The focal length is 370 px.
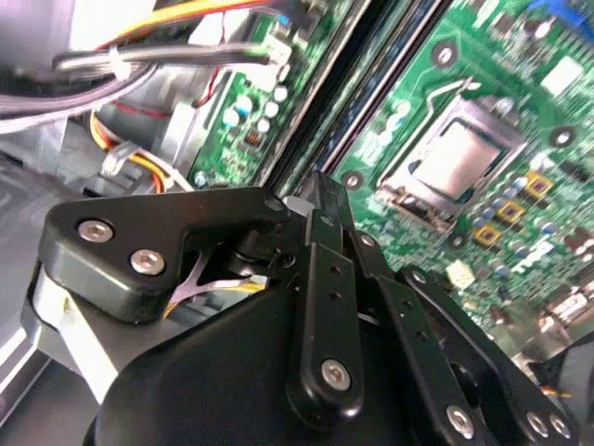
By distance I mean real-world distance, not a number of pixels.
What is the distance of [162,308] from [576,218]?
0.23 m

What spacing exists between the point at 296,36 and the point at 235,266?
0.356ft

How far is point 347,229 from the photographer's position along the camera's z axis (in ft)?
0.44

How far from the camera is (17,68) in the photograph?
122mm

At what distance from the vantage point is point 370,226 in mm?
219

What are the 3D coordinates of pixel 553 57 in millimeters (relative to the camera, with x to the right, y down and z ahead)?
(116, -73, 163)

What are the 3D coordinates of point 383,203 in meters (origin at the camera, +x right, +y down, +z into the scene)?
(0.050, -0.010, 0.209)

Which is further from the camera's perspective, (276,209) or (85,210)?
(276,209)

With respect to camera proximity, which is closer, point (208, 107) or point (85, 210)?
point (85, 210)

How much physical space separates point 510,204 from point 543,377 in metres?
0.11

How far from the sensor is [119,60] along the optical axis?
0.12 m

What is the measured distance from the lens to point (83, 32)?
0.19 m

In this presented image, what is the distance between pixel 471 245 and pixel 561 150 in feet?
0.23

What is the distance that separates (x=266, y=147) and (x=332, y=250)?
0.10 metres

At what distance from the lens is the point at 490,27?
0.16 metres

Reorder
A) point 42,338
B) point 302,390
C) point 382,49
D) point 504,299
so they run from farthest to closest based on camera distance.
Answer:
point 504,299 → point 382,49 → point 42,338 → point 302,390

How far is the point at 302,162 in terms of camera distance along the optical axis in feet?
0.65

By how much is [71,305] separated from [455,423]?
7.6 cm

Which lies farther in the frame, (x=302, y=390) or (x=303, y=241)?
(x=303, y=241)

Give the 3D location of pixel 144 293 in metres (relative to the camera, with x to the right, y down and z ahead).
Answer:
(-0.029, 0.014, 0.069)

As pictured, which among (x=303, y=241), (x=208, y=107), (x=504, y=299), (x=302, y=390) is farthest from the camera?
(x=504, y=299)

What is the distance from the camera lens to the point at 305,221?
0.13 metres

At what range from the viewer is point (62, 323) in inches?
3.00
